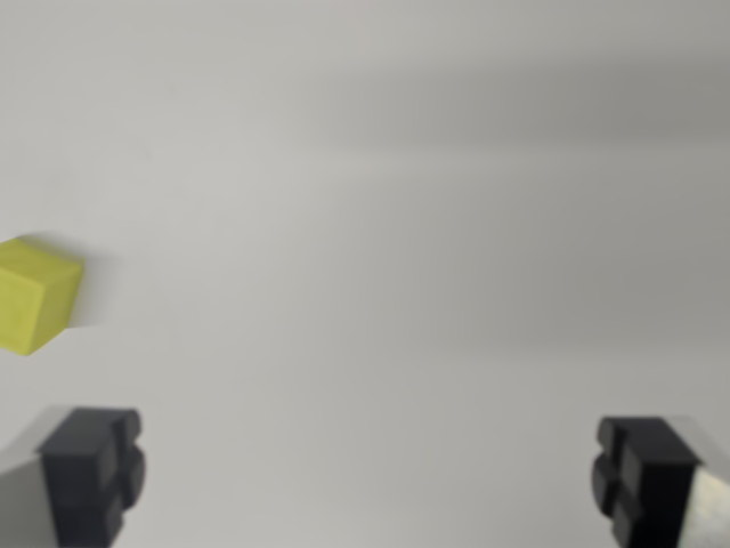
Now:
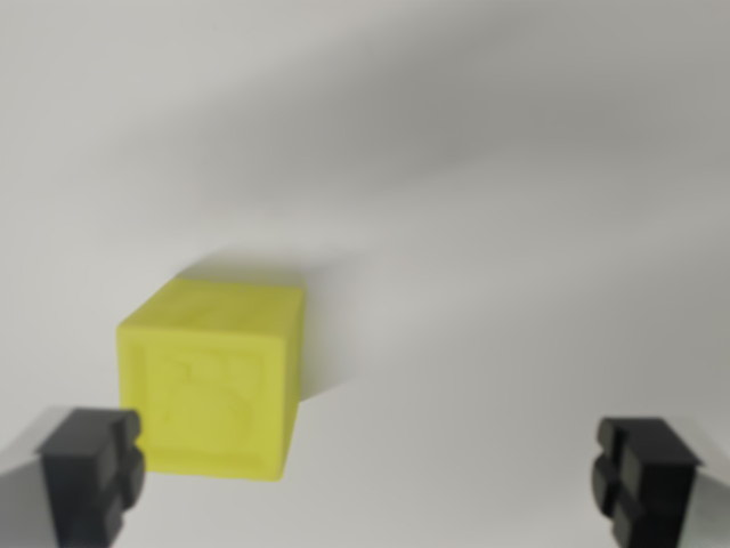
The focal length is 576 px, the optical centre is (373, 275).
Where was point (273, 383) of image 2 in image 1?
[33, 306]
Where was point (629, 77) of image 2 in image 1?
[273, 214]
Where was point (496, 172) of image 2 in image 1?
[200, 238]
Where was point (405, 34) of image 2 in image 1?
[166, 157]
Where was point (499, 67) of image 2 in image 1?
[210, 188]
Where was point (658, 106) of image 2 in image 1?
[285, 232]
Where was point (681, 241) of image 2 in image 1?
[286, 302]
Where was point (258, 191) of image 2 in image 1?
[72, 207]
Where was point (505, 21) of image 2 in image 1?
[217, 167]
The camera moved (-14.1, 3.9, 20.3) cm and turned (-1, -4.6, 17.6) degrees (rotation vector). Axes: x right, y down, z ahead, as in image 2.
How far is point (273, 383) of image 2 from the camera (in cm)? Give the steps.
In image 1: (33, 306)
Lens distortion: small
Corrected for the turn = (33, 306) rotated by (1, 4.6, -17.6) degrees = (115, 385)
Shift in x = 115 − 273 = -158 px
Pixels from centre = 115 − 373 = -258 px
Depth = (focal length × move right − pixels from centre × move ahead) / shift = (576 × (-14.1) − (-258) × 20.3) / (-158) = (-8121.6 − (-5237.4)) / (-158) = -2884.2 / (-158) = 18.3 cm
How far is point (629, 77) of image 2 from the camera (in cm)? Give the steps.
In image 1: (273, 214)
Lens distortion: small
Corrected for the turn = (273, 214) rotated by (1, 4.6, -17.6) degrees = (304, 231)
Shift in x = 304 − 629 = -325 px
Pixels from centre = 304 − 373 = -69 px
Depth = (focal length × move right − pixels from centre × move ahead) / shift = (576 × (-14.1) − (-69) × 20.3) / (-325) = (-8121.6 − (-1400.7)) / (-325) = -6720.9 / (-325) = 20.7 cm
